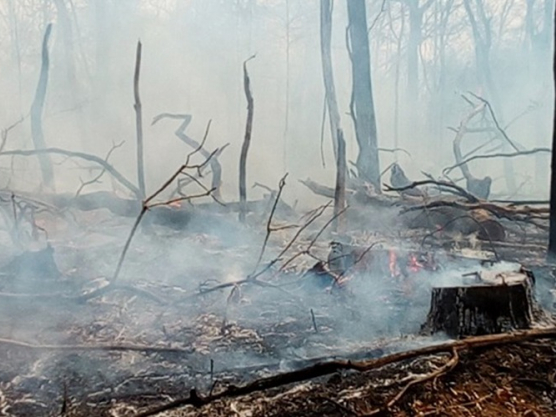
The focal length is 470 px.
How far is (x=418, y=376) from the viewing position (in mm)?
3225

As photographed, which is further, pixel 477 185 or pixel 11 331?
pixel 477 185

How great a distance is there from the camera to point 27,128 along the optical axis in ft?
76.9

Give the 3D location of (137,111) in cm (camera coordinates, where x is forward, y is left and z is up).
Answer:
(840, 255, 176)

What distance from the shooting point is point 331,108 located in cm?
1085

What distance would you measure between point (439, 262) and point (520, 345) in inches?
88.1

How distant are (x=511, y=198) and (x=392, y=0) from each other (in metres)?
16.8

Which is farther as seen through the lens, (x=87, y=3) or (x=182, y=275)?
(x=87, y=3)

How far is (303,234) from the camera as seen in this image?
9966 millimetres

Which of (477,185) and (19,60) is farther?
(19,60)

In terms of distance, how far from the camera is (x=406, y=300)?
5495mm

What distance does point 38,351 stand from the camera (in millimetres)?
4029

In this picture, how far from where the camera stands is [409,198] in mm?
9749

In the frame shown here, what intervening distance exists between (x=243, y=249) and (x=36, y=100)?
6231mm

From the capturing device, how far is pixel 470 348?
3.56 metres

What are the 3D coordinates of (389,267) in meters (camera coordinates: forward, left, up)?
(6.13, -1.43, -0.76)

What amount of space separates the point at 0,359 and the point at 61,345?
548 mm

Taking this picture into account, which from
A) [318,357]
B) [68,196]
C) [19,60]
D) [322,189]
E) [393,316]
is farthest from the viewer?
[19,60]

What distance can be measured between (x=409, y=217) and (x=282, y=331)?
562cm

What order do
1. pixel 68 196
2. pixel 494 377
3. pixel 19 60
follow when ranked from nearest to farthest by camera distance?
pixel 494 377 < pixel 68 196 < pixel 19 60

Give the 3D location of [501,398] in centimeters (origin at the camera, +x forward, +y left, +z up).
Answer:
(306, -142, -121)

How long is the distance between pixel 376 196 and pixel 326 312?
5315mm

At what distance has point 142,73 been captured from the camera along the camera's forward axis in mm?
26241
